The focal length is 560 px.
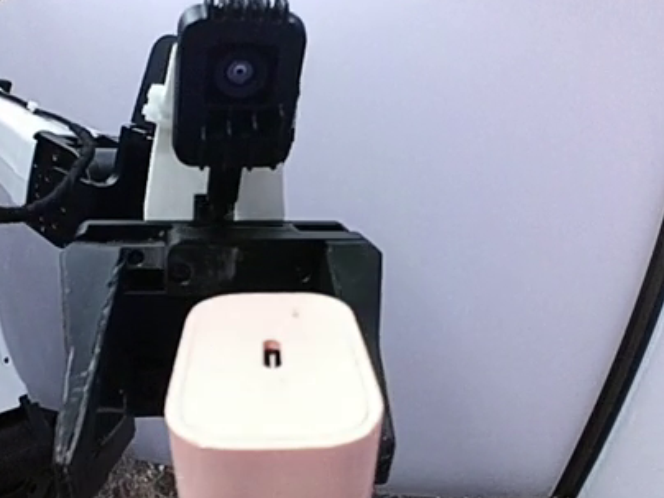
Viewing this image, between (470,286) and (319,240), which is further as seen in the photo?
(470,286)

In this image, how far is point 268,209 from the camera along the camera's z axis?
0.671ft

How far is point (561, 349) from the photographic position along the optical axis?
73.6 cm

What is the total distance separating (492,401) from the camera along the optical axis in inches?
29.13

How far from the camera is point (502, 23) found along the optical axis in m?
0.60

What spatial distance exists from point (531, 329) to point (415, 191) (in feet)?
0.84

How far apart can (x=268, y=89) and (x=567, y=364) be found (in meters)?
0.71

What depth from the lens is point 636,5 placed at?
0.62 m

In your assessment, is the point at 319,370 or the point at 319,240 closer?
the point at 319,370

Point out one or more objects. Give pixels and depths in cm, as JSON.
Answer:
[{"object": "smooth pink plastic block plug", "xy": [273, 452], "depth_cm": 6.1}]

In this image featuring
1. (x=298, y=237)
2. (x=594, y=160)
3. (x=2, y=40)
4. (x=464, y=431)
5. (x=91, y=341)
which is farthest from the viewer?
(x=464, y=431)

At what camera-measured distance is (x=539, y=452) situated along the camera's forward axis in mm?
782

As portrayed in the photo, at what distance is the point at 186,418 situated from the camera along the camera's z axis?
64mm

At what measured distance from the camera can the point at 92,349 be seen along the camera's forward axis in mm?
139

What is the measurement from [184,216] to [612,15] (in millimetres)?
649

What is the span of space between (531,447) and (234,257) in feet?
2.44

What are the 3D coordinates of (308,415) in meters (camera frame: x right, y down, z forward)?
(-0.003, 0.020, 0.066)

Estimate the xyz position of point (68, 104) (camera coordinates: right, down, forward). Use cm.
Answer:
(-29.3, -16.3, 56.8)
